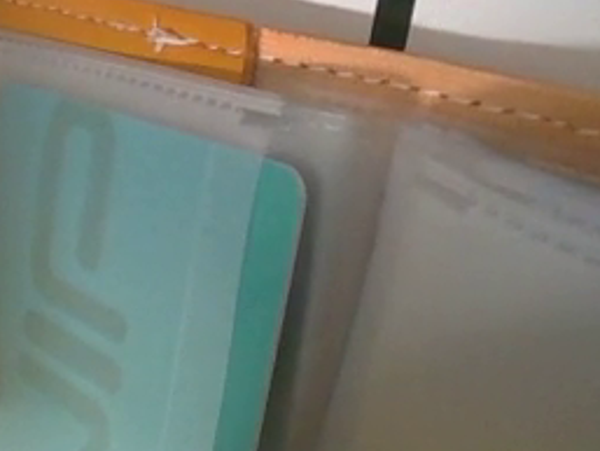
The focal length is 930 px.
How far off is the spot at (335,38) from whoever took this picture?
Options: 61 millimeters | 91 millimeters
91 millimeters
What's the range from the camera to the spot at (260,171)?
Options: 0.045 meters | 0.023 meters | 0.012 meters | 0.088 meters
0.088 meters
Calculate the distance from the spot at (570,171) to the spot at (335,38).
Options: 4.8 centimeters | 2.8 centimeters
2.8 centimeters
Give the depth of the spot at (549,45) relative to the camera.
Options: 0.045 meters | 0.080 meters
0.080 meters
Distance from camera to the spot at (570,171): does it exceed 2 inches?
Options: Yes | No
Yes
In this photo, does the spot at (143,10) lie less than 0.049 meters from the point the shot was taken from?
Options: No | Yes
No
